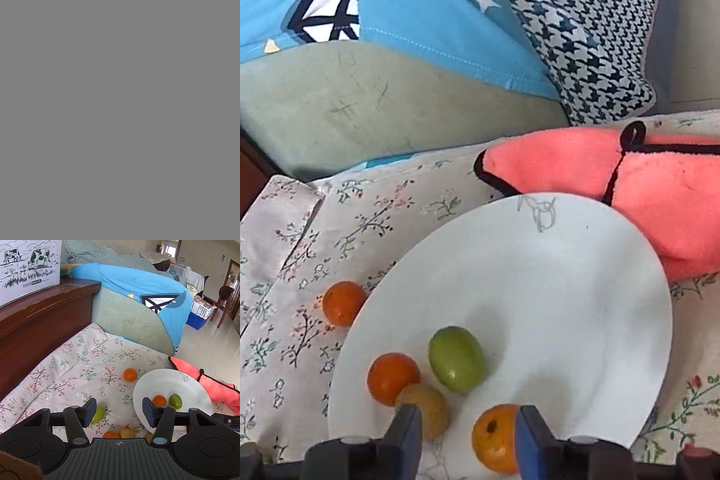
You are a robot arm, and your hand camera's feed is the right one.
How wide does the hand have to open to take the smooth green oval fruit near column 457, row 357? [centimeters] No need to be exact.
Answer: 3 cm
